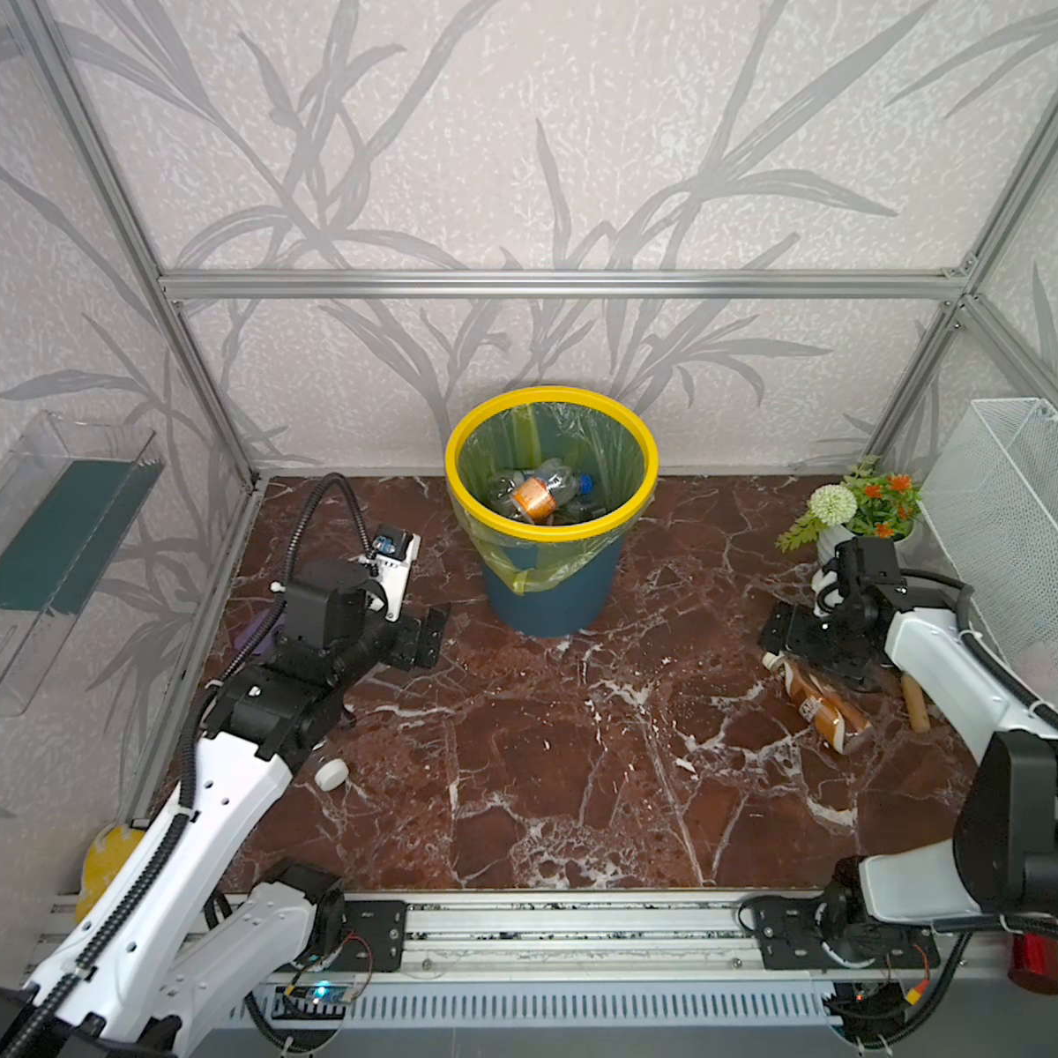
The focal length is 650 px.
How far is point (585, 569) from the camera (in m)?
0.807
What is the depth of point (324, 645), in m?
0.540
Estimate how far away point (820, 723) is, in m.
0.894
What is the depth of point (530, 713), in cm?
93.2
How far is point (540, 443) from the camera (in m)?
0.976
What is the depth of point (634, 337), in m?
1.073
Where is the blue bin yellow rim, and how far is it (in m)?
(545, 580), 0.825 m
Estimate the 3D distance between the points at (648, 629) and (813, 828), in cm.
34.6
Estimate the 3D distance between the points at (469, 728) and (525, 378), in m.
0.593
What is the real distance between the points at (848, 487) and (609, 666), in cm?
47.0
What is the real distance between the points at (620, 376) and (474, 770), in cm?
68.5
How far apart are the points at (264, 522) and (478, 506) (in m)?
0.567
